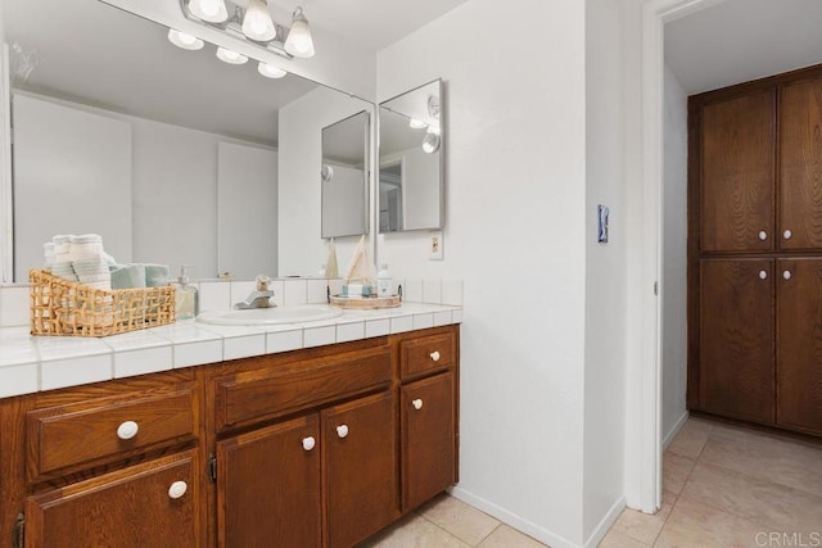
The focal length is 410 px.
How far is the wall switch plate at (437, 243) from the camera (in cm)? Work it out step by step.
Endpoints: (436, 231), (436, 260)
Physical size ≈ 13.3 cm
Size in the image = 260 - 231 = 29 px
Distance = focal length · physical size / size in the image = 410 · 13.3 / 29 = 188.0 cm
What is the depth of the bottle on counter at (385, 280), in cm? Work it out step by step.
Endpoints: (384, 264), (384, 296)
Physical size ≈ 14.1 cm
Size in the image = 296 - 264 = 32 px
Distance = focal length · physical size / size in the image = 410 · 14.1 / 32 = 180.7 cm
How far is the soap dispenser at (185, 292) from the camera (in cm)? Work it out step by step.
Endpoints: (184, 266), (184, 319)
Physical size ≈ 17.6 cm
Size in the image = 319 - 266 = 53 px
Distance = focal length · physical size / size in the image = 410 · 17.6 / 53 = 136.2 cm
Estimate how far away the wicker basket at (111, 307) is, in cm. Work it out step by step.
Endpoints: (29, 303), (175, 305)
Physical size ≈ 35.4 cm
Size in the image = √((175 - 29)² + (305 - 303)²) = 146 px
Distance = focal length · physical size / size in the image = 410 · 35.4 / 146 = 99.4 cm
